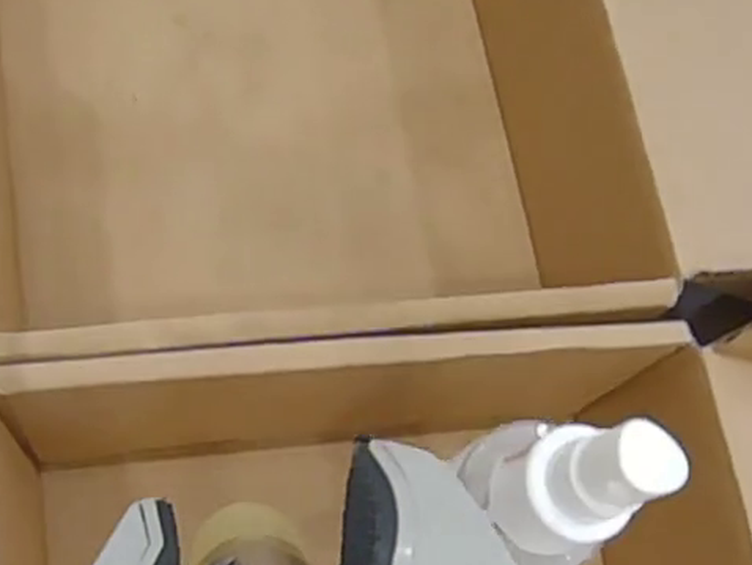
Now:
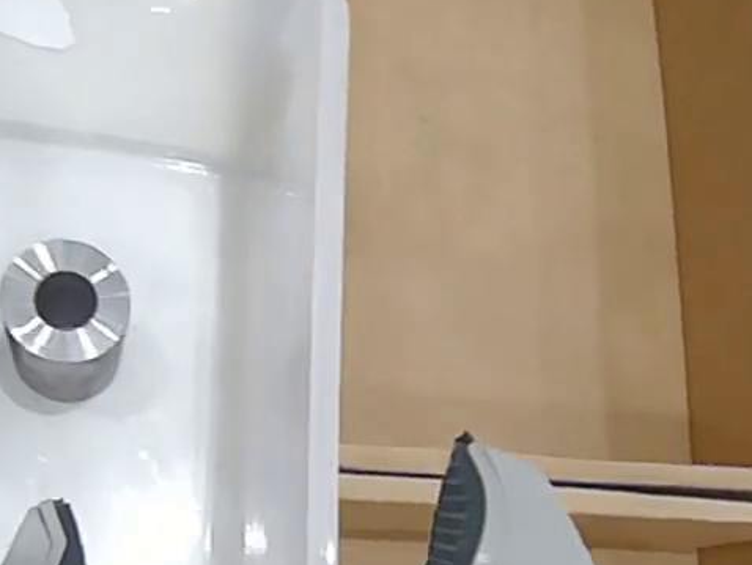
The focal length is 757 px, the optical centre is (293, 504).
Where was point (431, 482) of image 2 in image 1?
[142, 356]
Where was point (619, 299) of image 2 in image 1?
[433, 165]
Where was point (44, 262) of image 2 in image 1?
out of view
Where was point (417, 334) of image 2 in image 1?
[197, 238]
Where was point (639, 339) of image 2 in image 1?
[464, 202]
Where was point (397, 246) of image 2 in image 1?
[164, 153]
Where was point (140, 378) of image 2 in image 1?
out of view
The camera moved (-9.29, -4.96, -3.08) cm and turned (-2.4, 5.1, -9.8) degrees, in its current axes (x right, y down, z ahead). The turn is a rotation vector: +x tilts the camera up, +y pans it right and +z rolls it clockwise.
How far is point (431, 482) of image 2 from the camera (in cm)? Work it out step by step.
Same point in image 1: (142, 356)
Lens distortion: small
With the camera's turn undone = (142, 356) rotated by (2.4, -5.1, 9.8) degrees = (100, 289)
Shift in x = 100 - 431 = -331 px
Pixels from centre = 100 - 293 = -193 px
Depth = (focal length * move right - pixels from centre * move ahead) / shift = (757 * (-9.29) - (-193) * (-3.08)) / (-331) = (-7032.53 - 594.44) / (-331) = -7626.97 / (-331) = 23.0 cm
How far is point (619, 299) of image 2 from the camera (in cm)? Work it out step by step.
Same point in image 1: (433, 165)
Lens distortion: small
With the camera's turn undone = (433, 165) rotated by (2.4, -5.1, 9.8) degrees = (425, 155)
Shift in x = 425 - 619 = -194 px
Pixels from centre = 425 - 293 = 132 px
Depth = (focal length * move right - pixels from centre * move ahead) / shift = (757 * (-9.29) - 132 * (-3.08)) / (-194) = (-7032.53 - (-406.56)) / (-194) = -6625.97 / (-194) = 34.2 cm
